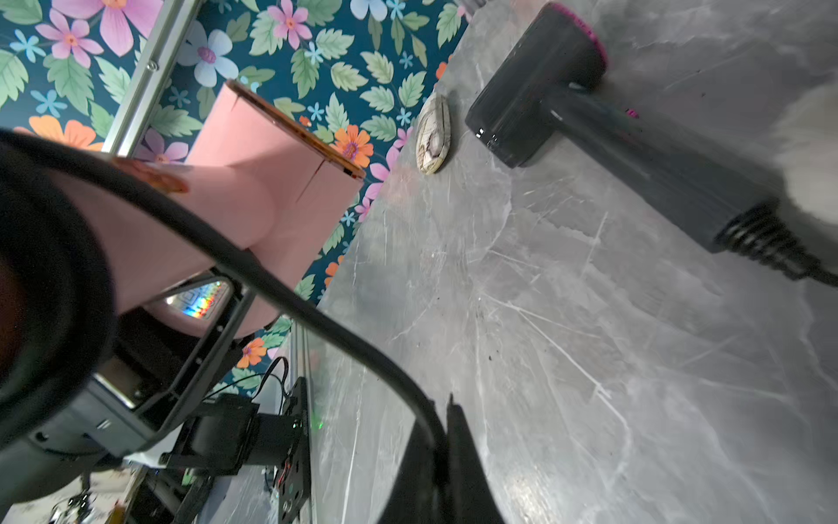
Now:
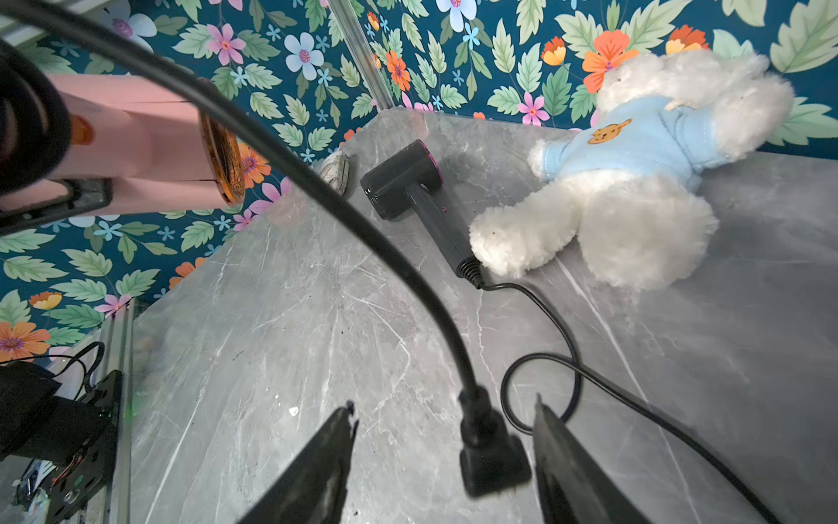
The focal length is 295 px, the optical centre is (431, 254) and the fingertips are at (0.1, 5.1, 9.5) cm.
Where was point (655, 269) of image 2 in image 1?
out of view
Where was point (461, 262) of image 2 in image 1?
[730, 223]
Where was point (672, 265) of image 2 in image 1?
out of view
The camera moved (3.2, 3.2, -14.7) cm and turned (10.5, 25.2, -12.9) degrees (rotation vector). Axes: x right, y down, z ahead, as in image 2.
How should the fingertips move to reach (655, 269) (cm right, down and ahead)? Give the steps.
Match in image 1: out of view, so can't triangulate
Estimated depth ≈ 16.9 cm
Right of the camera = (x - centre x) × depth / focal length = (655 - 431) × 16.9 / 295 = 12.8 cm
Down from the camera = (y - centre y) × depth / focal length = (269 - 254) × 16.9 / 295 = 0.9 cm
From the fingertips = (right, down, depth) - fingertips = (12.8, 0.9, 16.9) - (0.1, 5.1, 9.5) = (12.7, -4.2, 7.4) cm
Would the fingertips close on that exact spot? no
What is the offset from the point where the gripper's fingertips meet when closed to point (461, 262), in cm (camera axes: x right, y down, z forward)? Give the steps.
Match in image 1: (730, 223)
Lens distortion: small
Without the rotation = (730, 223) rotated by (-10.5, -25.2, 12.9) degrees = (537, 317)
Parallax in x = 537 - 461 = 76 px
Pixels from centre = 537 - 431 = 106 px
Depth = (focal length × move right - pixels from centre × move ahead) / parallax = (295 × 3.2 - 106 × (-14.7)) / 76 = (944 - (-1558.2)) / 76 = 2502.2 / 76 = 32.9 cm
Right of the camera = (x - centre x) × depth / focal length = (461 - 431) × 32.9 / 295 = 3.3 cm
Down from the camera = (y - centre y) × depth / focal length = (262 - 254) × 32.9 / 295 = 0.9 cm
From the fingertips = (right, down, depth) - fingertips = (3.3, 0.9, 32.9) - (0.1, 5.1, 9.5) = (3.2, -4.2, 23.4) cm
Would the fingertips close on that exact spot? no
